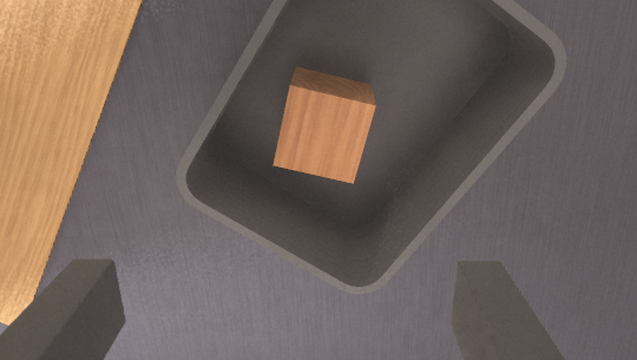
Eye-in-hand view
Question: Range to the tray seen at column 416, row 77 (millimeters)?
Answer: 213 millimeters

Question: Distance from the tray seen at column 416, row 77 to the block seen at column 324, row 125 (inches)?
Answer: 2.0 inches

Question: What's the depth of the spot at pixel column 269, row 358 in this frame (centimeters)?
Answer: 28.0 centimeters

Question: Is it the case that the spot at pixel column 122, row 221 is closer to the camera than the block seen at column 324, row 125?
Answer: no

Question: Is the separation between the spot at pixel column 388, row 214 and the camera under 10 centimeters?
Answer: no

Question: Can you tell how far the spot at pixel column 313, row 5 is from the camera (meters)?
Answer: 0.203 meters

